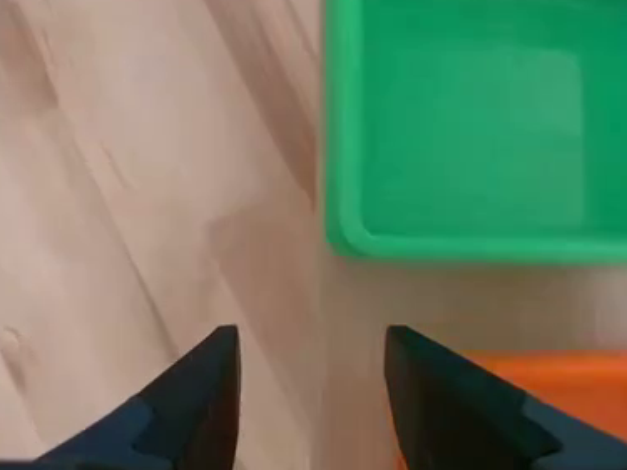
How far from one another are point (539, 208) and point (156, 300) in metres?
0.218

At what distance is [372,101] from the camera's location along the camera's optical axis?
0.203 meters

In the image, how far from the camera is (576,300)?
0.693 feet

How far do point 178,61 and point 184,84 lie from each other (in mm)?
16

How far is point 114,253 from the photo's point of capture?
321 mm

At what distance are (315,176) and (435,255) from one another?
0.765 ft

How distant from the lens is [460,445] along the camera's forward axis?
0.240 feet

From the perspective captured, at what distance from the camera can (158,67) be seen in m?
0.340

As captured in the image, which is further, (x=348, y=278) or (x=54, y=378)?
(x=54, y=378)

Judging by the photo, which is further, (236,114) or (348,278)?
(236,114)

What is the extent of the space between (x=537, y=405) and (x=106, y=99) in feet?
1.055

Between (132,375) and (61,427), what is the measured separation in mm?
50

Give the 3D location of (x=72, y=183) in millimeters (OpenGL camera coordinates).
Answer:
(-147, 32, -320)

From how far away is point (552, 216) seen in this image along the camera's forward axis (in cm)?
21.2

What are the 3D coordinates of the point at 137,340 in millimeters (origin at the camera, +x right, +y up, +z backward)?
(-106, -64, -318)

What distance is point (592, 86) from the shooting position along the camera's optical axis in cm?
21.9

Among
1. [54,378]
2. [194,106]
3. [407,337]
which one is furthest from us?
[194,106]

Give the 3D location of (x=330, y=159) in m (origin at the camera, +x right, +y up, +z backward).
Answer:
(0.004, 0.018, -0.133)

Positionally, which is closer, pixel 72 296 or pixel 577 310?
pixel 577 310

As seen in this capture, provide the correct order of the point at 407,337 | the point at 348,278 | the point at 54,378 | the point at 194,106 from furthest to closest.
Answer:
1. the point at 194,106
2. the point at 54,378
3. the point at 348,278
4. the point at 407,337

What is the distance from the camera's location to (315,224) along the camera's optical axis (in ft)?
1.150

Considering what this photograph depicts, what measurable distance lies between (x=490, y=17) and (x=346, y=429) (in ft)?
0.533

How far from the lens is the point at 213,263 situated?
333 millimetres
